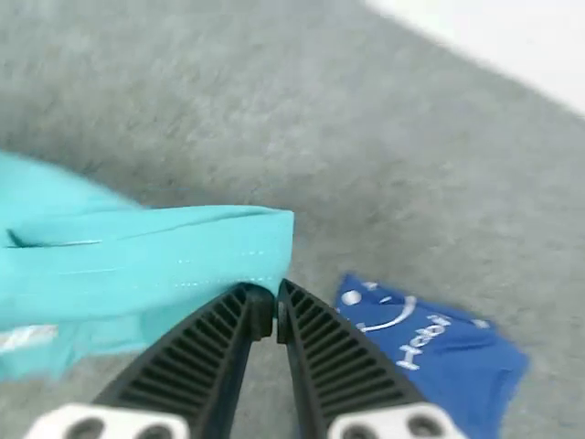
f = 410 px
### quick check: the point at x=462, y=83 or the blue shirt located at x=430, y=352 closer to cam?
The blue shirt located at x=430, y=352

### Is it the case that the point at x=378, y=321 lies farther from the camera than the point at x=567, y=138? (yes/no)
No

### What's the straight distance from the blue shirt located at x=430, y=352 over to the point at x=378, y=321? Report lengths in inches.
2.4 in

